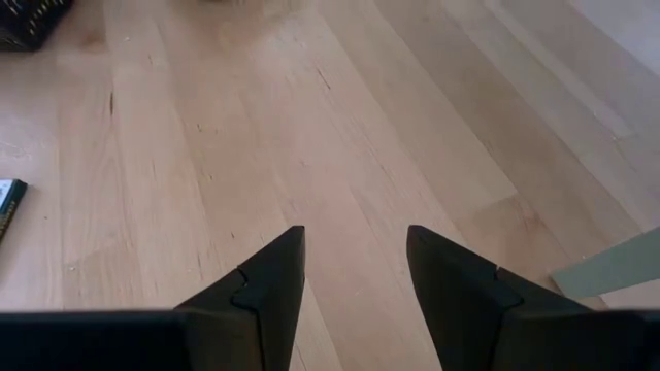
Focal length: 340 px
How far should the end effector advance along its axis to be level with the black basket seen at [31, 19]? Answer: 23.2 centimetres
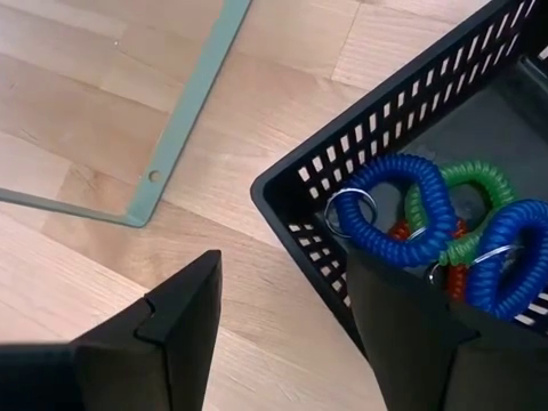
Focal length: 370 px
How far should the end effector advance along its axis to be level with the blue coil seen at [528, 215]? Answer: 3.9 centimetres
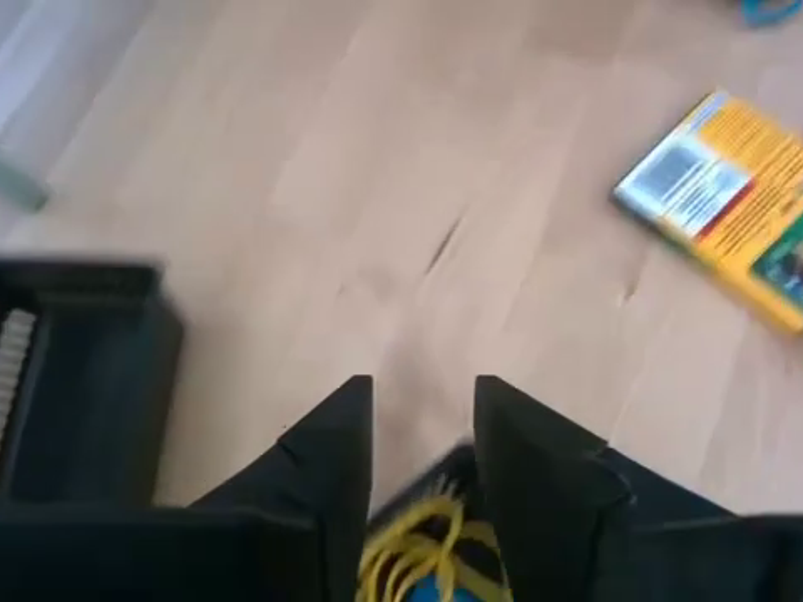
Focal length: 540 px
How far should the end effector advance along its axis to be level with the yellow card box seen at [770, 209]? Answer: 14.0 centimetres
